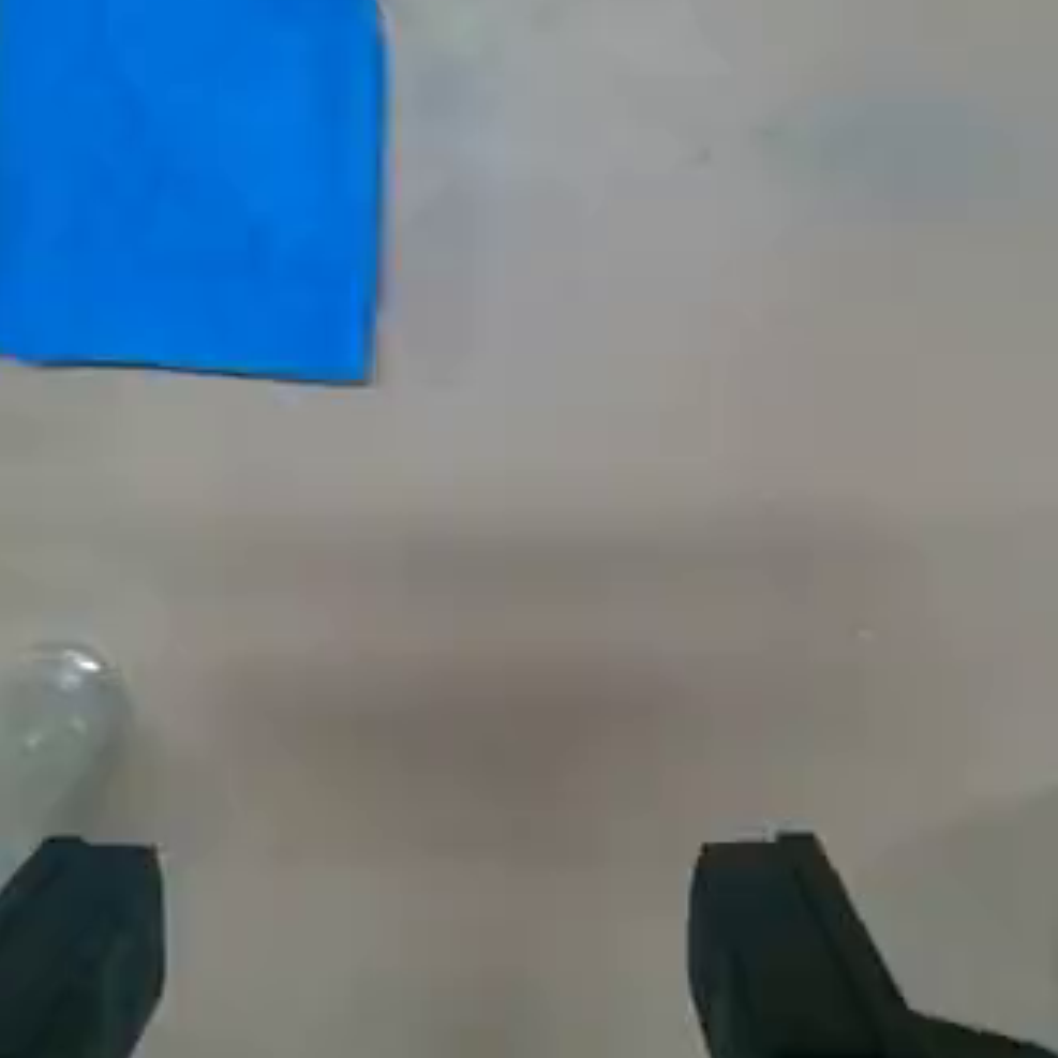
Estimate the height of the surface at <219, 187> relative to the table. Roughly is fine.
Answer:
35 millimeters.
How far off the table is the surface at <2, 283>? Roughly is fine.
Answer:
36 millimeters.
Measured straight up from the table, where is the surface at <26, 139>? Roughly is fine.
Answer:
37 millimeters.
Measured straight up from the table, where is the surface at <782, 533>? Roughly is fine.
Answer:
0 millimeters.
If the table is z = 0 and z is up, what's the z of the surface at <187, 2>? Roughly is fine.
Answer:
32 millimeters.
